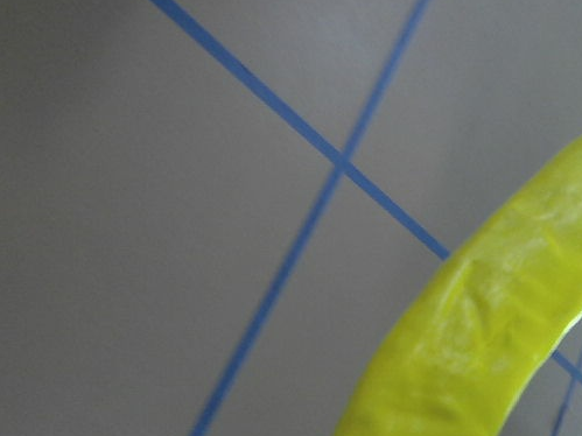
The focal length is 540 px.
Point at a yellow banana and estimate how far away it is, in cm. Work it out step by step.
Location: (442, 384)
Opposite edges: (445, 262), (556, 343)
Apparent size = sqrt((556 - 445)^2 + (343 - 262)^2) = 137 px
Physical size: about 4.3 cm
Depth = focal length * physical size / apparent size = 540 * 4.3 / 137 = 16.9 cm
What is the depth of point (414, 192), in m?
0.451
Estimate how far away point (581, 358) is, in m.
0.579
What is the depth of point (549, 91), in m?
0.540
